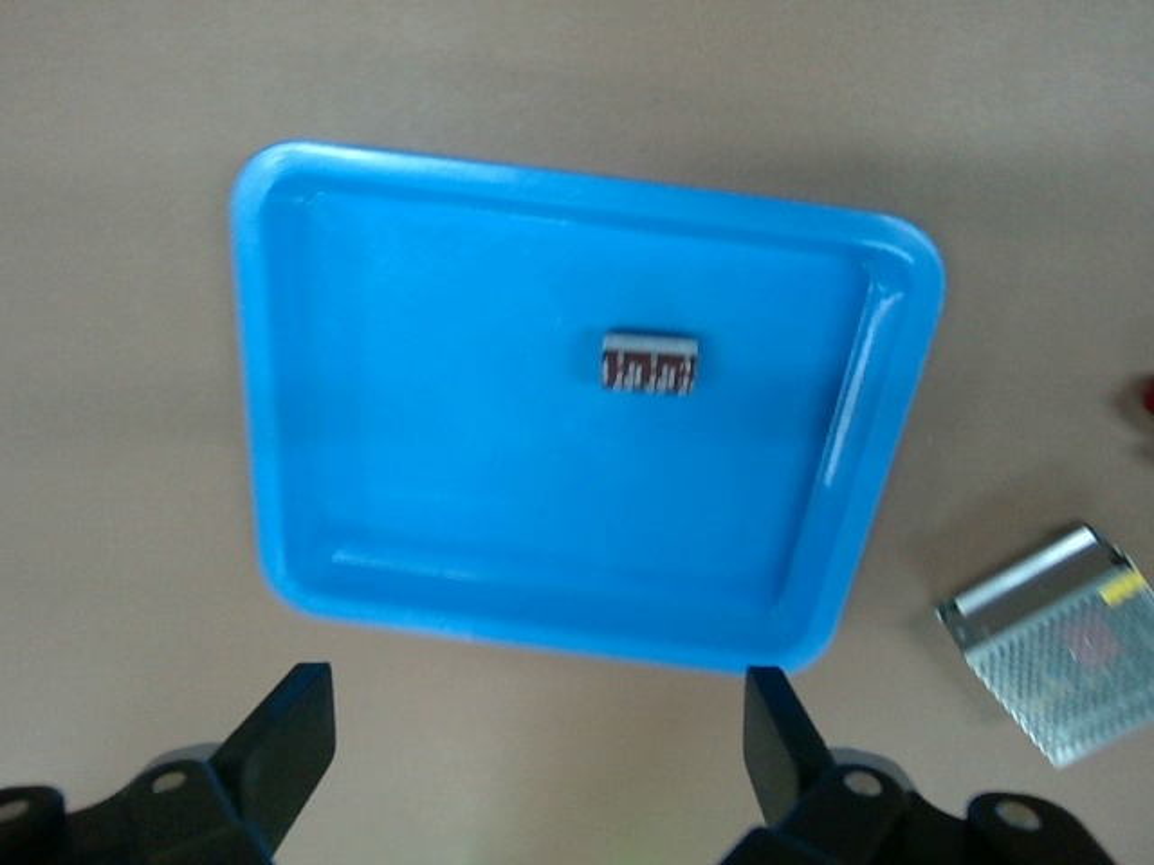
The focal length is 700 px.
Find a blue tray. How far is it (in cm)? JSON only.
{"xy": [455, 482], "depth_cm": 40.6}
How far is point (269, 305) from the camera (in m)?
0.344
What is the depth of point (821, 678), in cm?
45.3
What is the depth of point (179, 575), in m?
0.446
